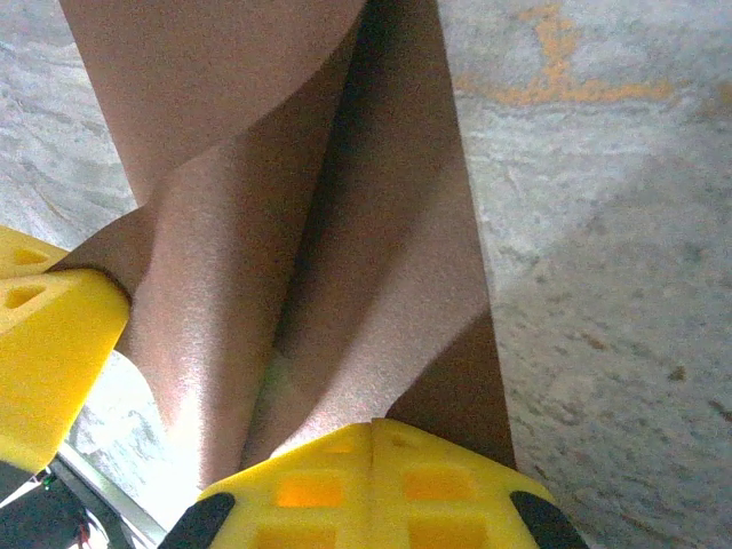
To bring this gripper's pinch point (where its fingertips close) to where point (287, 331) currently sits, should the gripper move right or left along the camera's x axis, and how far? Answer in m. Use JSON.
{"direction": "left", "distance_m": 0.019}

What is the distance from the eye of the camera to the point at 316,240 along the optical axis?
0.084m

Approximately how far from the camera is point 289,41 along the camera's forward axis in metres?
0.068

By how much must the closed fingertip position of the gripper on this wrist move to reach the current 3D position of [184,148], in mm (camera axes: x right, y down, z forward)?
(-42, -64, 5)

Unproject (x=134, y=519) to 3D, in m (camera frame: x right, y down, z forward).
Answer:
(-0.154, 0.161, 0.291)

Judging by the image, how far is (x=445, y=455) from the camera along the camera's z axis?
74 millimetres

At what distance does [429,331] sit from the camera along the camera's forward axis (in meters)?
0.075

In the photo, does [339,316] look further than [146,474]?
No

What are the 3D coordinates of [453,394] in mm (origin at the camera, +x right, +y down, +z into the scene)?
(15, 20, 76)

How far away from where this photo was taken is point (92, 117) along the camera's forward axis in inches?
4.96

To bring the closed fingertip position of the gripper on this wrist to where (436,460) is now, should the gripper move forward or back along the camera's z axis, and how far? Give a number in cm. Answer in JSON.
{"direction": "back", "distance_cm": 2.0}

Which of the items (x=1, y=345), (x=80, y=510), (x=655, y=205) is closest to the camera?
(x=655, y=205)

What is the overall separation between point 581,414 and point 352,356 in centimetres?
4.2

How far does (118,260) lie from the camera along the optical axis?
9.3 centimetres

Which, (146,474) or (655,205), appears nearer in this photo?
(655,205)

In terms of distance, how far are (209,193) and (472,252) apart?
43mm

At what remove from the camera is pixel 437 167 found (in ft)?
0.209

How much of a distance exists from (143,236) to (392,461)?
0.063 metres

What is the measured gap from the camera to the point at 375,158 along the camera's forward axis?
6.9 centimetres

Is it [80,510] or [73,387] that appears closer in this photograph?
[73,387]

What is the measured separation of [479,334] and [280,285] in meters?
0.040

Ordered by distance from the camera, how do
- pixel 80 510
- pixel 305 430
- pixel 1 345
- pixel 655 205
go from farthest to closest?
pixel 80 510, pixel 305 430, pixel 1 345, pixel 655 205

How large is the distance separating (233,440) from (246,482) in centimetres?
5.2

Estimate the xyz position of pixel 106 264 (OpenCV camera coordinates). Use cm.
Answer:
(-5.6, -0.2, 9.5)

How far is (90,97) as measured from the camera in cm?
12.2

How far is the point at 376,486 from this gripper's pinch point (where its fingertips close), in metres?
0.028
